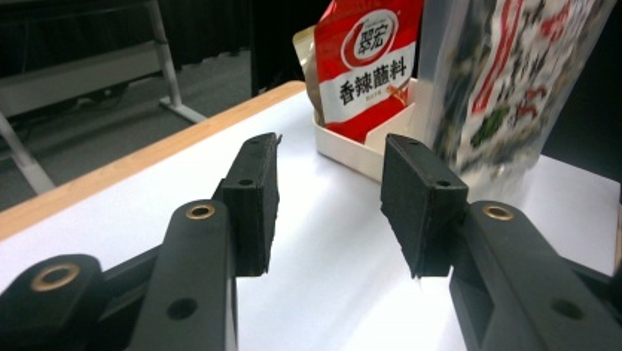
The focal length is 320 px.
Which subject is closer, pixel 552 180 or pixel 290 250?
pixel 290 250

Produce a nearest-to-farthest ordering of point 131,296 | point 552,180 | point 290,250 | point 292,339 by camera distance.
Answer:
point 131,296, point 292,339, point 290,250, point 552,180

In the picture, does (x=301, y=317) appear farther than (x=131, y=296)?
Yes

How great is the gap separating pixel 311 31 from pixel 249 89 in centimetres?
184.3

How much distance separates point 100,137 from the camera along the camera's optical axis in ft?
5.400

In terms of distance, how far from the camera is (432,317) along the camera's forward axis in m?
0.282

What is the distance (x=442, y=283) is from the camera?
30.8 cm

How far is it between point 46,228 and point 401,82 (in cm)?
45.6

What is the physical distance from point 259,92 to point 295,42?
130.4 cm

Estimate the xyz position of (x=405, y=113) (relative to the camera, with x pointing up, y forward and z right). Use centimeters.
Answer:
(8.7, 45.3, 13.3)

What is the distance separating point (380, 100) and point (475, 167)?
228mm

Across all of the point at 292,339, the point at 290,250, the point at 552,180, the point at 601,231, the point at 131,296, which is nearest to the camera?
the point at 131,296

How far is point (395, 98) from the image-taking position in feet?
1.461

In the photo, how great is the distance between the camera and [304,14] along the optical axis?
4.583ft

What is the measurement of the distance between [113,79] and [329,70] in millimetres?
1610

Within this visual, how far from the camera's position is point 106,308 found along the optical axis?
0.063 metres

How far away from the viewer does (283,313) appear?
0.280 m

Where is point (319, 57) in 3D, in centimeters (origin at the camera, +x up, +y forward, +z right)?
(12.9, 35.3, 0.9)

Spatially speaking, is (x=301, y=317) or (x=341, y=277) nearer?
(x=301, y=317)

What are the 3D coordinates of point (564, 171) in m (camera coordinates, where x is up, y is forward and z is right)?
(0.005, 0.448, 0.355)

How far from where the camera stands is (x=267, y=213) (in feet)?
0.289

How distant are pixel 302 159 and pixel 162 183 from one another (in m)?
0.185

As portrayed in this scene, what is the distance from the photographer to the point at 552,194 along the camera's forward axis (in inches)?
16.14
